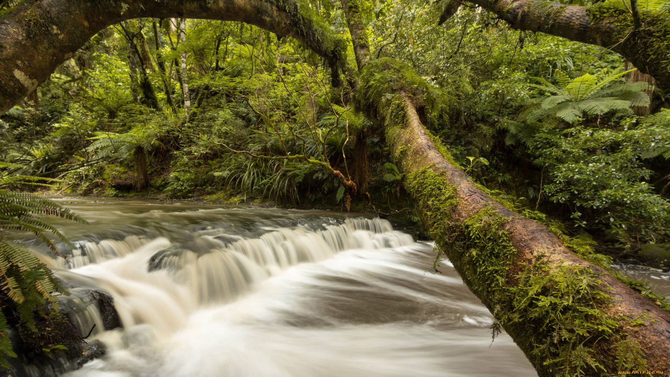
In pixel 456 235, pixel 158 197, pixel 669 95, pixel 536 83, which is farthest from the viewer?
pixel 158 197

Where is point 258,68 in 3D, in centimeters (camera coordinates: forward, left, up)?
(939, 263, 414)

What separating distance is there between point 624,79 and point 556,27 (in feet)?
19.9

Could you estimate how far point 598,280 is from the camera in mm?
1122

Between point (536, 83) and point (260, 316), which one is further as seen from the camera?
point (536, 83)

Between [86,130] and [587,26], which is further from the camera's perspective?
[86,130]

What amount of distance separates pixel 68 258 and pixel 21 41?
2.13 meters

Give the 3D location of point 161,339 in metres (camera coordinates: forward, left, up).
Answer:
(2.51, 1.60, -1.39)

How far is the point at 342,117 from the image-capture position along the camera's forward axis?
6.23m

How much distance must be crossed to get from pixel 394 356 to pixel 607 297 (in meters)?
1.89

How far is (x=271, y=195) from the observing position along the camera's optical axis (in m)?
8.03

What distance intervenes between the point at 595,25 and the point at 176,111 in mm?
12524

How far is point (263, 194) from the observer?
8047 mm

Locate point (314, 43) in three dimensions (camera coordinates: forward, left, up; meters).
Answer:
(5.91, 0.44, 3.14)

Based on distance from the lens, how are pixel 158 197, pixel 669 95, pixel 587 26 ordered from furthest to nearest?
pixel 158 197
pixel 669 95
pixel 587 26

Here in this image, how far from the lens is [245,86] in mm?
8523

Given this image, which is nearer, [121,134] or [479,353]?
[479,353]

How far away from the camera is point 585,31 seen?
2482 mm

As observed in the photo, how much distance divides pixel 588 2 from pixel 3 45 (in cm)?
762

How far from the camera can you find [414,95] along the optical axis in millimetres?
4203

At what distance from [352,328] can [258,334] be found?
3.20ft

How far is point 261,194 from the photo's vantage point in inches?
323

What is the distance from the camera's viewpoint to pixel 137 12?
305 cm
